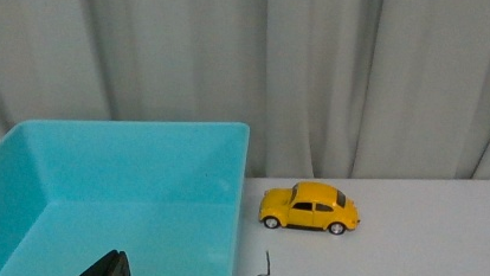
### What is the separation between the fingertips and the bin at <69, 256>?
about 16.9in

